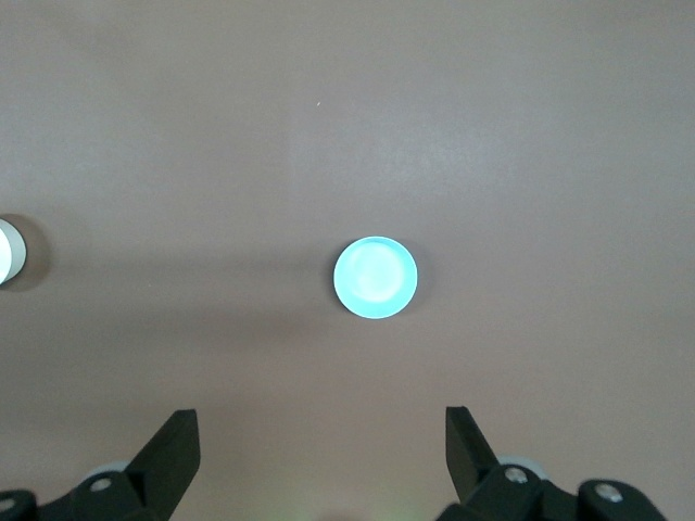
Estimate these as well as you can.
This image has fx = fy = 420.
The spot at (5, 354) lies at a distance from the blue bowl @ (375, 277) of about 60cm.
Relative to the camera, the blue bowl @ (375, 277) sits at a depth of 63cm.
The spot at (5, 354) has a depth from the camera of 66cm.
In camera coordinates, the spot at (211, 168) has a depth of 62cm.
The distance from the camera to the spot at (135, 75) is 60cm.
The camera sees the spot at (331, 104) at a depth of 60cm.
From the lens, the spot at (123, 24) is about 59cm away.
